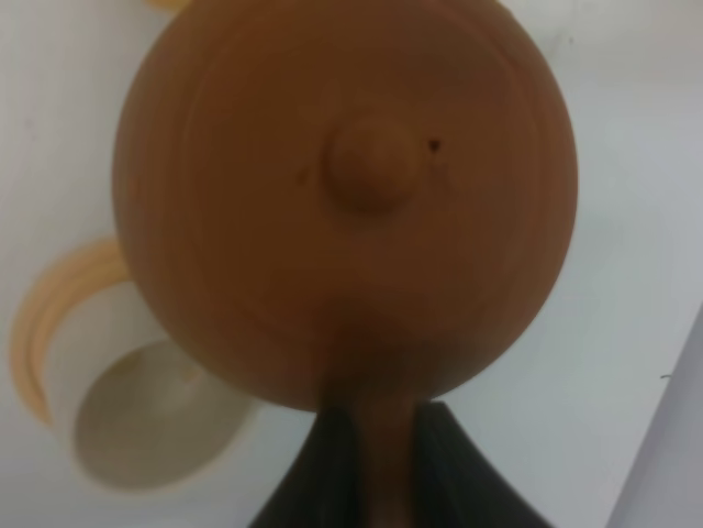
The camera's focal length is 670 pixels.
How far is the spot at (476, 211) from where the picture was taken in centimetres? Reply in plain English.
The z-distance from the camera to the spot at (476, 211) is 14.2cm.
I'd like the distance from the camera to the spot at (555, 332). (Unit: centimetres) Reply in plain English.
Judging by eye, the spot at (555, 332) is 35.1cm from the camera.
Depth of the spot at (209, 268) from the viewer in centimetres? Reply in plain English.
The estimated depth of the spot at (209, 268) from the camera is 13.3cm.
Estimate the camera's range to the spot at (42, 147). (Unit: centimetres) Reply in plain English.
The z-distance from the camera to the spot at (42, 147) is 19.3cm.
